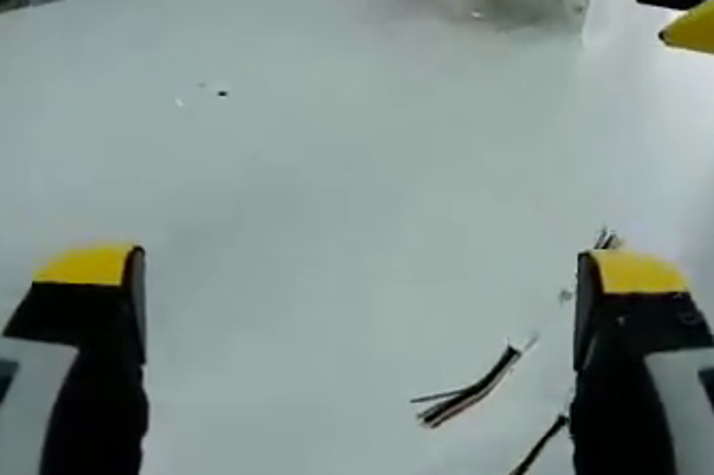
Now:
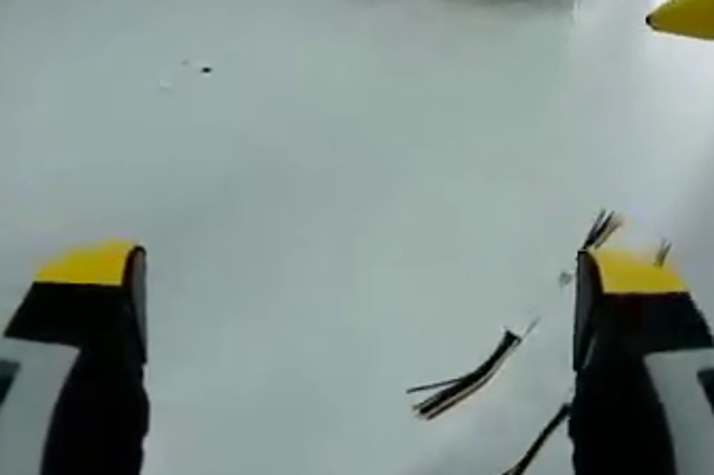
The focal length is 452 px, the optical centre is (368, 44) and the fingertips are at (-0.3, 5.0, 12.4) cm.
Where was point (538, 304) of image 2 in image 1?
[539, 322]
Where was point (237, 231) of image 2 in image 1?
[245, 246]
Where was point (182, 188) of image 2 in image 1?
[192, 204]
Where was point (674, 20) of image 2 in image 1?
[685, 35]
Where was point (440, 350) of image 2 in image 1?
[442, 363]
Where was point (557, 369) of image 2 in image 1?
[557, 378]
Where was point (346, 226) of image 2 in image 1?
[354, 245]
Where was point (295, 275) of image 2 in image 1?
[302, 291]
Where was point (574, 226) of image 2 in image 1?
[577, 244]
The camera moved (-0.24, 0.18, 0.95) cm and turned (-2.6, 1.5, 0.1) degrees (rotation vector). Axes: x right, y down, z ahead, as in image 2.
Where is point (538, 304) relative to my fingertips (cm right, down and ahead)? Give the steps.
Same point in image 1: (539, 322)
Lens distortion: too large to triangulate
Depth by eye ≈ 22.0 cm
Right of the camera ≈ 10.0 cm
Down from the camera ≈ 15.3 cm
Offset = (right, down, depth) - fingertips = (10.0, 15.3, 22.0) - (-0.3, 5.0, 12.4) = (10.3, 10.3, 9.6) cm
If I closed now, would that point be between the fingertips? no
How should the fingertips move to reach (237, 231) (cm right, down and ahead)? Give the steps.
Same point in image 1: (245, 246)
Lens distortion: too large to triangulate
Depth by eye ≈ 27.0 cm
Right of the camera ≈ -8.6 cm
Down from the camera ≈ 12.2 cm
Offset = (right, down, depth) - fingertips = (-8.6, 12.2, 27.0) - (-0.3, 5.0, 12.4) = (-8.3, 7.2, 14.6) cm
If I closed now, would that point be between the fingertips? no
